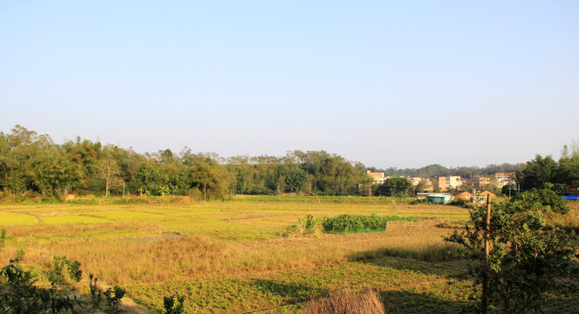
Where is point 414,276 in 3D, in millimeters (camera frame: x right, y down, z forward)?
(3982, 3815, 12102)

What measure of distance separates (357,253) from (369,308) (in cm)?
971

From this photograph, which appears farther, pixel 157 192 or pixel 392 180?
pixel 392 180

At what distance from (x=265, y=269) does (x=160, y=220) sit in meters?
21.0

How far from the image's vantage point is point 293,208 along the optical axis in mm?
51344

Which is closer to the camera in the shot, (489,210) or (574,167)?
(489,210)

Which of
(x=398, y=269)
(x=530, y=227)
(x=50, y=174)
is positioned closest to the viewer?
(x=530, y=227)

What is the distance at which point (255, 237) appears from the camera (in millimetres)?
22328

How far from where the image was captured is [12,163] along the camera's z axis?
5378cm

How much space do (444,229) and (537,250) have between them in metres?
22.2

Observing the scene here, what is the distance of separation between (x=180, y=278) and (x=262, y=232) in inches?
510

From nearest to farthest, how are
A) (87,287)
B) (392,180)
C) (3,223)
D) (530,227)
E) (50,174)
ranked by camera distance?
1. (530,227)
2. (87,287)
3. (3,223)
4. (50,174)
5. (392,180)

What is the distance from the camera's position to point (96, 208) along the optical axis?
141 ft

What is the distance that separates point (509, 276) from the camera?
19.0 ft

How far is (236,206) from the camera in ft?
171

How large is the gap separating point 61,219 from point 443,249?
95.4 ft

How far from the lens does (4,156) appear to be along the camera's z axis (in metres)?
54.0

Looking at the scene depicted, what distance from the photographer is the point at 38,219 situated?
99.2 ft

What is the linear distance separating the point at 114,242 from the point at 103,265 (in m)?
5.80

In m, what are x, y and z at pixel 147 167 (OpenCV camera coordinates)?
(-24.38, 1.73, 65.44)

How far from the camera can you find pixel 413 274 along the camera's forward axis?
12461 millimetres

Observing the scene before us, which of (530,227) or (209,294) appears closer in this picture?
(530,227)

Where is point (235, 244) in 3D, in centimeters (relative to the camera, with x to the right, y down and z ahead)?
(-273, 446, 1934)
